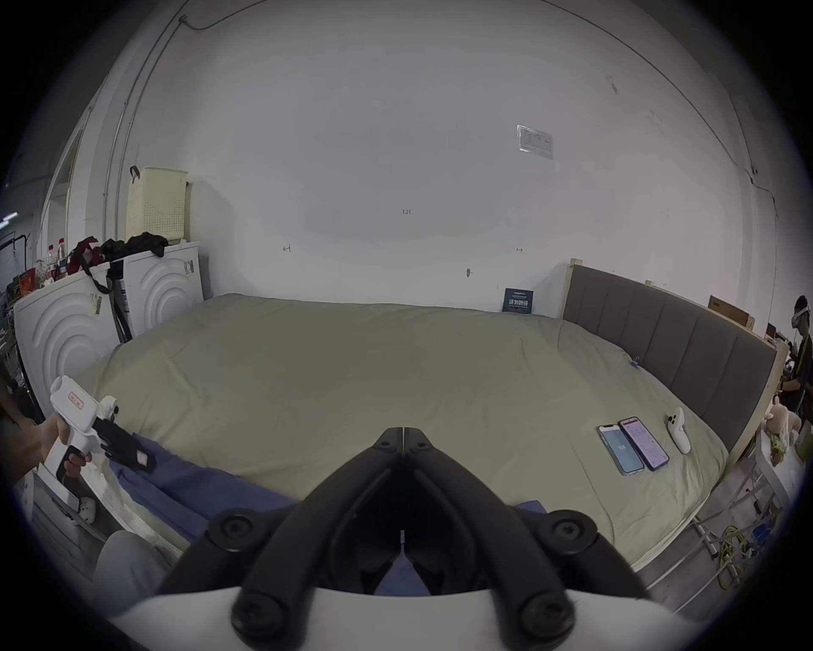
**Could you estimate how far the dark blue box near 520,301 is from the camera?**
About 1.24 m.

